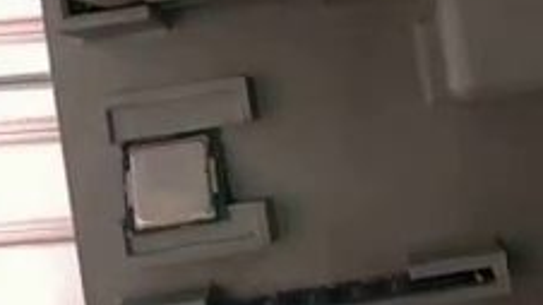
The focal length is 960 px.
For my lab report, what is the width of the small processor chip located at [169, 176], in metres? ~0.035m
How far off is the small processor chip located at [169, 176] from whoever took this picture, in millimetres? ~358mm
